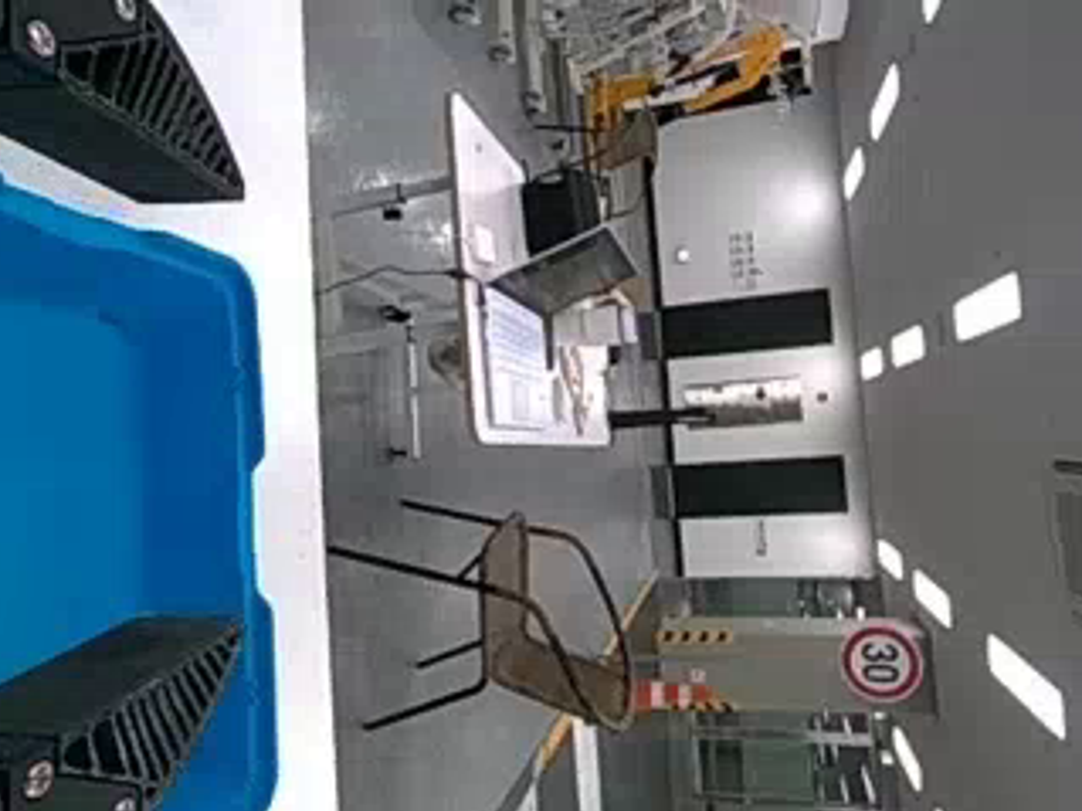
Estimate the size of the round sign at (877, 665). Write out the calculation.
Physical size: about 44.6 cm
Opposite edges: (842, 665), (920, 665)
Size in pixels = 920 - 842 = 78 px
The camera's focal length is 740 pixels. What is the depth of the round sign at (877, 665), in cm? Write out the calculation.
Depth = focal length * physical size / size in pixels = 740 * 44.6 / 78 = 423.1 cm
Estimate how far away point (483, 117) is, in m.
3.694
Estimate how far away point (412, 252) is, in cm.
276.7
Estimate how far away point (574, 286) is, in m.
1.436
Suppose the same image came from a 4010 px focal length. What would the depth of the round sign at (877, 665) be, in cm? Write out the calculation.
Depth = focal length * physical size / size in pixels = 4010 * 44.6 / 78 = 2292.9 cm
